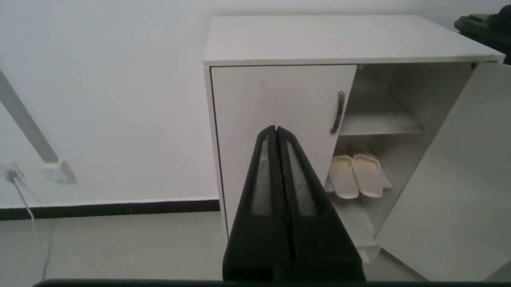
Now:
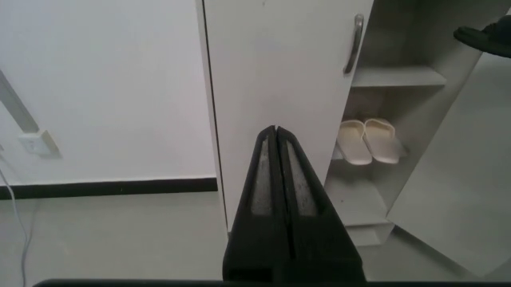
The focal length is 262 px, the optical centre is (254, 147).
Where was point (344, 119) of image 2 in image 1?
[335, 156]
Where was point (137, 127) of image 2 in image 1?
[147, 157]
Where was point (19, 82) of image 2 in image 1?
[43, 121]
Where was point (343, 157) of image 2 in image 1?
[333, 190]
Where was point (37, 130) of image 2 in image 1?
[56, 160]
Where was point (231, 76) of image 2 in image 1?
[235, 138]
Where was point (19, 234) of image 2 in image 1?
[38, 253]
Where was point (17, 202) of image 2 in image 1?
[36, 221]
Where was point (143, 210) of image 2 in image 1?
[151, 229]
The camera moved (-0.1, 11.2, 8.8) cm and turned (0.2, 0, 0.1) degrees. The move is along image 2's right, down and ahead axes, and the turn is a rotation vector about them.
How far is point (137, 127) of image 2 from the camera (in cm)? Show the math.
Same point in image 1: (147, 157)
Lens distortion: small
Without the rotation = (147, 157) rotated by (-0.2, 0, -0.1) degrees = (147, 158)
Shift in y = 158 - 127 = 31 px
Pixels from centre = 158 - 147 = 11 px
Depth = (focal length * move down - pixels from centre * move ahead) / shift = (262 * 11.2 - 11 * 8.8) / 31 = (2934.4 - 96.8) / 31 = 2837.6 / 31 = 91.5 cm
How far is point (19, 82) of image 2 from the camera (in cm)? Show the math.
Same point in image 1: (43, 121)
Lens distortion: small
Without the rotation = (43, 121) rotated by (-0.2, 0, -0.1) degrees = (43, 122)
Shift in y = 122 - 82 = 40 px
Pixels from centre = 122 - 147 = -25 px
Depth = (focal length * move down - pixels from centre * move ahead) / shift = (262 * 11.2 - (-25) * 8.8) / 40 = (2934.4 - (-220)) / 40 = 3154.4 / 40 = 78.9 cm
